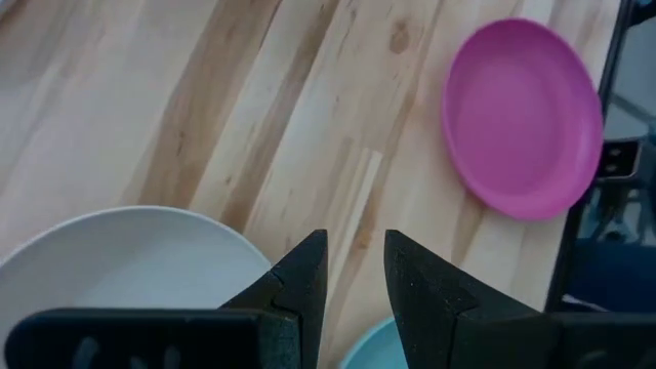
To center the pink plate at column 523, row 119 on the tool axis, the gripper moves 19.2 centimeters to the right and 0.4 centimeters up.
The side offset from the fingertips to the blue plate at column 376, row 352 works out to 2.9 centimeters to the right.
From the hand's current position, the round white shallow plate at column 139, row 256 is to the left.
